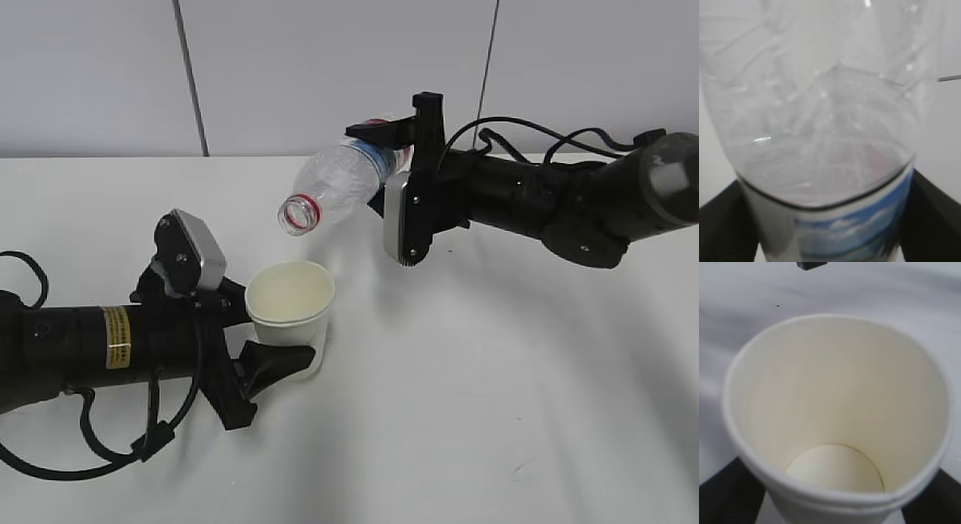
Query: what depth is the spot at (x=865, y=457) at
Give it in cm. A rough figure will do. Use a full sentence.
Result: The spot at (x=865, y=457) is at a depth of 16 centimeters.
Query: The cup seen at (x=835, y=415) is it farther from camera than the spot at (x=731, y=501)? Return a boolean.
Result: true
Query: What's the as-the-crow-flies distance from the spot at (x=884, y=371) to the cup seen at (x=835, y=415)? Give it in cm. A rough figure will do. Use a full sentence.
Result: The direct distance between the spot at (x=884, y=371) and the cup seen at (x=835, y=415) works out to 4 centimeters.
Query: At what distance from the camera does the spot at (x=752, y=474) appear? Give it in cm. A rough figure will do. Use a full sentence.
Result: Judging by eye, the spot at (x=752, y=474) is 10 centimeters from the camera.
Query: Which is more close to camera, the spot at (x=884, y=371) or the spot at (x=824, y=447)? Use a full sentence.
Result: For the spot at (x=884, y=371) versus the spot at (x=824, y=447), closer to the camera is the spot at (x=884, y=371).
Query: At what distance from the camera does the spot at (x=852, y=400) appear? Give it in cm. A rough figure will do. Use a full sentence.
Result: The picture puts the spot at (x=852, y=400) at a depth of 13 centimeters.
